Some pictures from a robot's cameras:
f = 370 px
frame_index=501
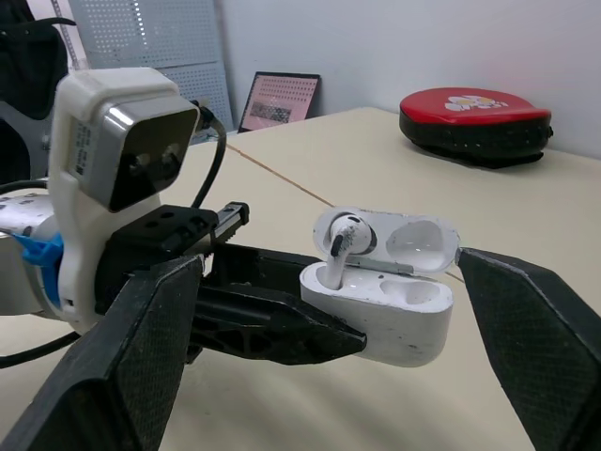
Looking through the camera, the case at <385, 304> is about 108 millimetres away.
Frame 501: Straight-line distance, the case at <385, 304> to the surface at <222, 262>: 83 millimetres.
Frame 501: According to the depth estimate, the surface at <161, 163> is 138 millimetres from the camera.
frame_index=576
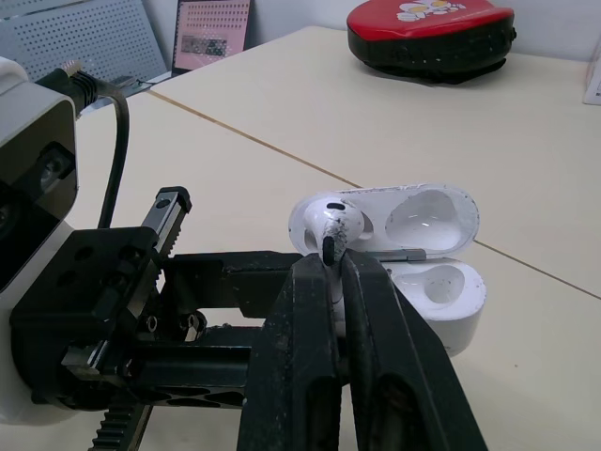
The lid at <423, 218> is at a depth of 107 millimetres.
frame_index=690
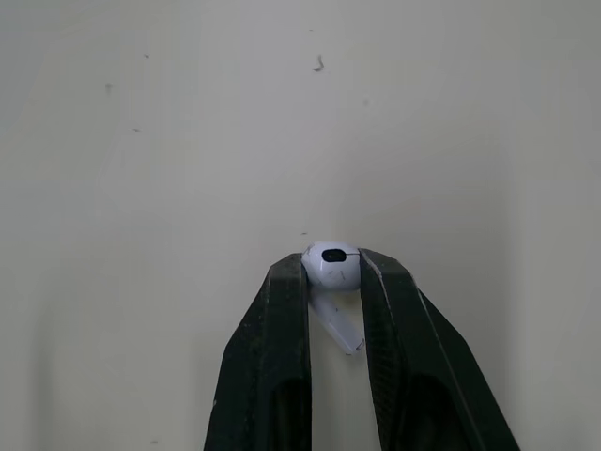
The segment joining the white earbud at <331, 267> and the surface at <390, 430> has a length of 38 millimetres.
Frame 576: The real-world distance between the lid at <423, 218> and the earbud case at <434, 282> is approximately 19 millimetres.
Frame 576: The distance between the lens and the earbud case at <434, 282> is 100 millimetres.
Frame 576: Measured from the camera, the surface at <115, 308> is 103 millimetres away.
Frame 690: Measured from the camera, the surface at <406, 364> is 61 millimetres away.
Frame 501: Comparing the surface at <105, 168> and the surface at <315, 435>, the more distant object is the surface at <315, 435>.
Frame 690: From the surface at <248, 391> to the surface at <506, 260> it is 84 millimetres.
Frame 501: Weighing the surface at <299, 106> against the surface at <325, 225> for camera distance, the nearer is the surface at <325, 225>.
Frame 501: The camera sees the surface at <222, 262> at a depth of 164 millimetres.
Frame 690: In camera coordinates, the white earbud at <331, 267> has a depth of 92 millimetres.
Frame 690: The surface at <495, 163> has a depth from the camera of 107 millimetres.
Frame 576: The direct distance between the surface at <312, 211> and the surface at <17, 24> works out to 1301 millimetres.
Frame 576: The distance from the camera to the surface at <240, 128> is 456 millimetres.
